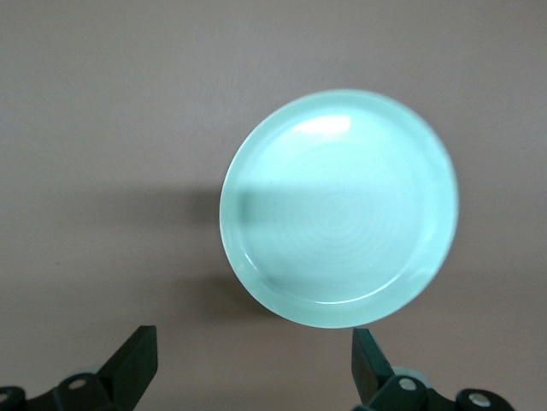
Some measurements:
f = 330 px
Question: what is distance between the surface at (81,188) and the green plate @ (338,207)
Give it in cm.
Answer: Around 20.5 centimeters.

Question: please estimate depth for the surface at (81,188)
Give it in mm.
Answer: Maybe 257 millimeters.

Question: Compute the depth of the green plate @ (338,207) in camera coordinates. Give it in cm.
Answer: Maybe 27.5 centimeters.

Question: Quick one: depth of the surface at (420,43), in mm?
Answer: Depth: 258 millimeters.

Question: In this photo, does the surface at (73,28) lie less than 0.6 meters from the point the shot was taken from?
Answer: Yes.

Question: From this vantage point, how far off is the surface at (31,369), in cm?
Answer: 27.8 centimeters.

